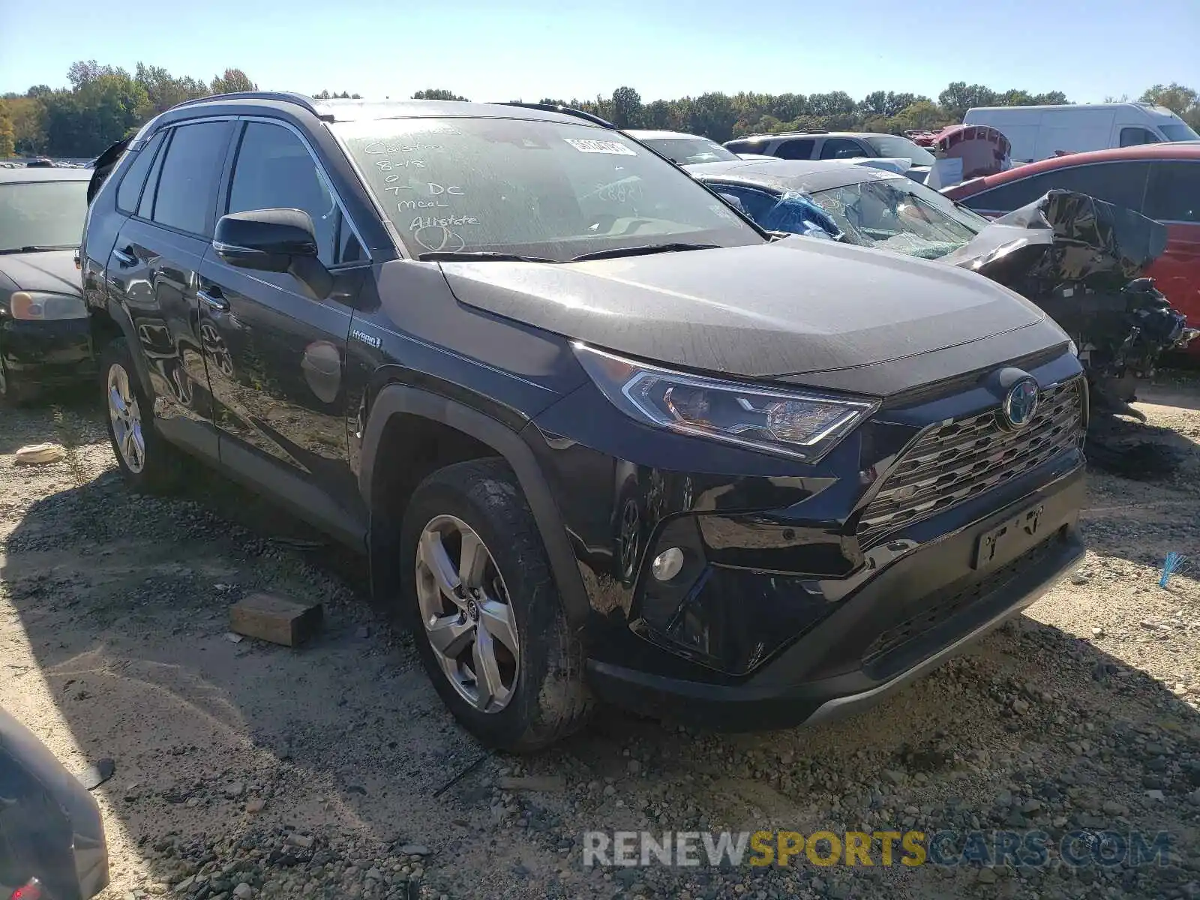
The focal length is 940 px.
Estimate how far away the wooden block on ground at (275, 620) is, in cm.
345.3
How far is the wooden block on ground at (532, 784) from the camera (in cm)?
264.3
